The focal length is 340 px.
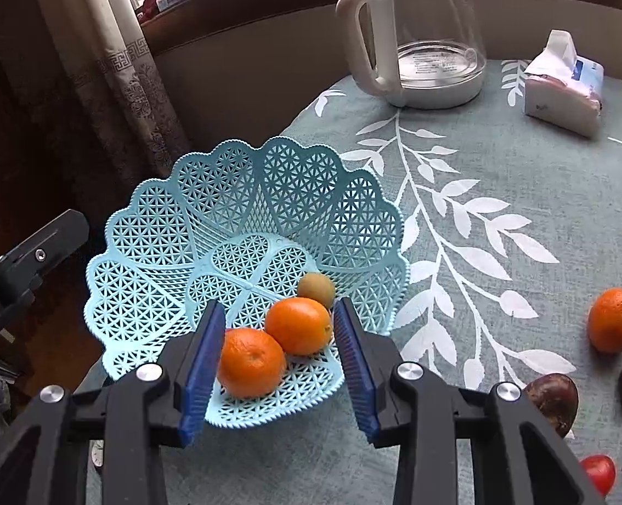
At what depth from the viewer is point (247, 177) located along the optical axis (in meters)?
0.28

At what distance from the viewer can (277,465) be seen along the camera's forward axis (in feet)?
0.54

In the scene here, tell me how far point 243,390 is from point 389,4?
37.2cm

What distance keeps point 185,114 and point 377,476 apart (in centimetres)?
104.1

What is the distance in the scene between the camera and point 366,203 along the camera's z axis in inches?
9.20

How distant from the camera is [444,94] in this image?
0.34 meters

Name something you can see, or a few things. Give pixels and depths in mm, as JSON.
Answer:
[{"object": "kiwi", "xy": [317, 289], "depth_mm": 217}]

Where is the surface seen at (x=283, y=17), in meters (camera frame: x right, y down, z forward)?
(-0.047, -0.480, 0.571)

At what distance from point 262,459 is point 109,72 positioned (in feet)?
3.20

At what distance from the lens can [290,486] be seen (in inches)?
6.11

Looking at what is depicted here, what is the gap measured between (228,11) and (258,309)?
0.70m

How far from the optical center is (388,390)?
0.08 meters

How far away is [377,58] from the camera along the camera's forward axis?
0.33m

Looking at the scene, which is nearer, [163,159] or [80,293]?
[163,159]

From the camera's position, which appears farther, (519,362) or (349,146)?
(349,146)

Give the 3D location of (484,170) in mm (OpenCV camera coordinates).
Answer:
(157, -69, 269)

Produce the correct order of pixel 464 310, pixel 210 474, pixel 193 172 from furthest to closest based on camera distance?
pixel 193 172, pixel 464 310, pixel 210 474

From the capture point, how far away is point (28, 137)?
106.9 centimetres
